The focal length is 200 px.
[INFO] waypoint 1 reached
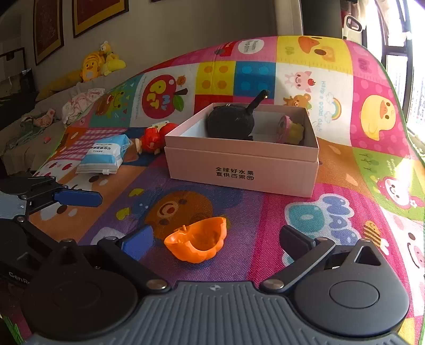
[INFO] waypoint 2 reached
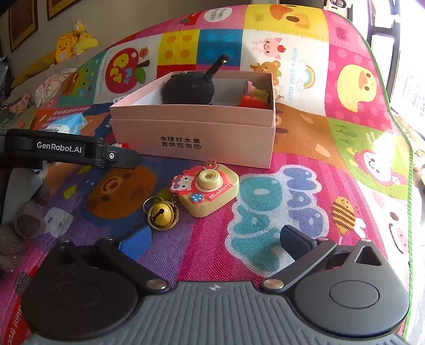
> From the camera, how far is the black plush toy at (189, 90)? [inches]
approximately 11.9 inches
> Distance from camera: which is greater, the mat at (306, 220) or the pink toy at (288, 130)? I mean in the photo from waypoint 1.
the pink toy
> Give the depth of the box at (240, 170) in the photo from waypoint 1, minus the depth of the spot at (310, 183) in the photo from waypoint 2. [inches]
1.9 inches
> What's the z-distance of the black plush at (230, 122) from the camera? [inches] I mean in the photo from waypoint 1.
approximately 13.6 inches
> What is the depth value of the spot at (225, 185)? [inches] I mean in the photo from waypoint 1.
approximately 10.3 inches
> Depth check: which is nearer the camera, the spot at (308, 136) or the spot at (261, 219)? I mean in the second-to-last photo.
the spot at (261, 219)
